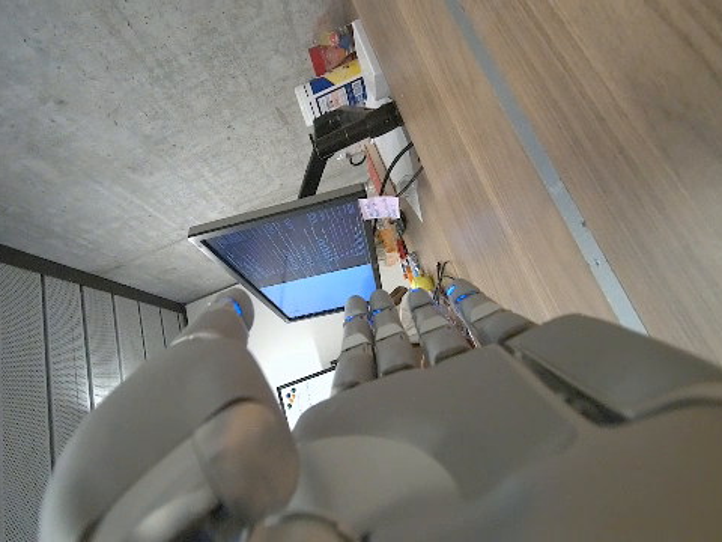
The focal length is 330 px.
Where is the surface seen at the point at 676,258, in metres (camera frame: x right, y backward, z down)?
(0.152, -0.178, -0.005)

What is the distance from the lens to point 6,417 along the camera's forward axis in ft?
3.626

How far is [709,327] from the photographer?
6.78 inches

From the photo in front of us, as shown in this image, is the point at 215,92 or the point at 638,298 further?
the point at 215,92

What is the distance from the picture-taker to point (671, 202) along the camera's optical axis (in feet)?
0.563

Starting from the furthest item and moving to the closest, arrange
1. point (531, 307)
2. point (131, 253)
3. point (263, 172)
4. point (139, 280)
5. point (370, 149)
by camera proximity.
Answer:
point (139, 280), point (131, 253), point (263, 172), point (370, 149), point (531, 307)

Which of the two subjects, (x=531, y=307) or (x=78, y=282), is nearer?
(x=531, y=307)

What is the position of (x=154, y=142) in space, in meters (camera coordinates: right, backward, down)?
(-0.745, -1.153, -0.422)

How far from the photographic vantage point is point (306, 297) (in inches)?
39.31

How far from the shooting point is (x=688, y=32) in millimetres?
144

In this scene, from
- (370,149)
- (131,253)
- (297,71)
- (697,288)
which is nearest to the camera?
(697,288)

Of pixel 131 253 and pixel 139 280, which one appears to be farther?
pixel 139 280

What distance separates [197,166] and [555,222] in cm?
138.7

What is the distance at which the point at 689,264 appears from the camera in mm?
172

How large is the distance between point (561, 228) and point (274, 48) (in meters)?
1.063

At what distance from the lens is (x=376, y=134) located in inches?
26.73

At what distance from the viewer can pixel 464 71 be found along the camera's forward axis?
0.328 meters

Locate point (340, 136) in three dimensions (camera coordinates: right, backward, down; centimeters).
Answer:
(-4.4, -67.9, -24.6)

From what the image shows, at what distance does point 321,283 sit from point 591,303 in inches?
28.95

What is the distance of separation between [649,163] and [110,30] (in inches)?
45.00

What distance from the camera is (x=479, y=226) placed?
0.411 metres

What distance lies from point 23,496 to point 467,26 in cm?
180.3

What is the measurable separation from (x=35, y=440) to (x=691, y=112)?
1.867 metres
